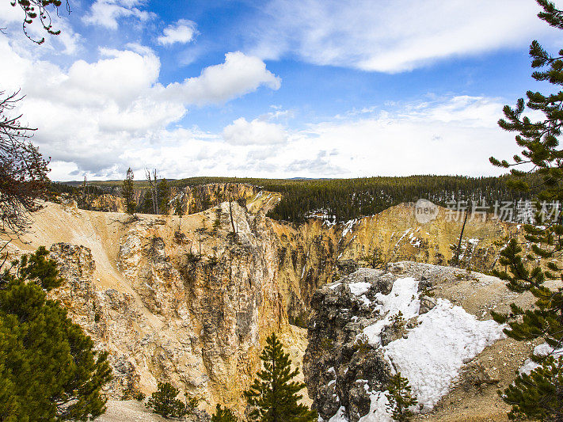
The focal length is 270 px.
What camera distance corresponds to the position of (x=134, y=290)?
2217 cm

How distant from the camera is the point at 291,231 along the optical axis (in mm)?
77301

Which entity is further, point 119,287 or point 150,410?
point 119,287

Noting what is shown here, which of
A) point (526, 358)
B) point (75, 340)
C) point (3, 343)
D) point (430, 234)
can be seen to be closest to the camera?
point (3, 343)

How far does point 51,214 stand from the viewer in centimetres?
2042

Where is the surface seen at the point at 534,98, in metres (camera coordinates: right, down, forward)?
(4.82, -2.15, 5.35)

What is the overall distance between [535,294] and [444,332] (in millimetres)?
10633

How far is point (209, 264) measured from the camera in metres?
25.8

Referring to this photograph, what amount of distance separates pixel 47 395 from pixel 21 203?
12.0ft

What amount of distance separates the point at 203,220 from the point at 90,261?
1166 cm

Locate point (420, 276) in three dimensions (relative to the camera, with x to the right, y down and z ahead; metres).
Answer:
(9.31, 4.44, 18.63)

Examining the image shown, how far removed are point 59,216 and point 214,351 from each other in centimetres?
1729

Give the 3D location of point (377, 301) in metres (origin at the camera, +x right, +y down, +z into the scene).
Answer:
(6.25, 5.93, 18.02)

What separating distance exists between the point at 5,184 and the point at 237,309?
25.3m

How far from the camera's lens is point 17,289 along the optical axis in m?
4.70

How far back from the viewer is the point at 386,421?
1168 cm

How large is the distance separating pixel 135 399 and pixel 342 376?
1217cm

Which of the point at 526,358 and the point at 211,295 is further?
the point at 211,295

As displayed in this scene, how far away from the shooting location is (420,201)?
7668 centimetres

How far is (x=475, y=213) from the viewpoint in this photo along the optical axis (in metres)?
71.2

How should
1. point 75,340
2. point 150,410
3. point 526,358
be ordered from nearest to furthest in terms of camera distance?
point 75,340 → point 526,358 → point 150,410

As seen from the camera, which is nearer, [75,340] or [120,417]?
[75,340]

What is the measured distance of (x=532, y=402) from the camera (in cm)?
509
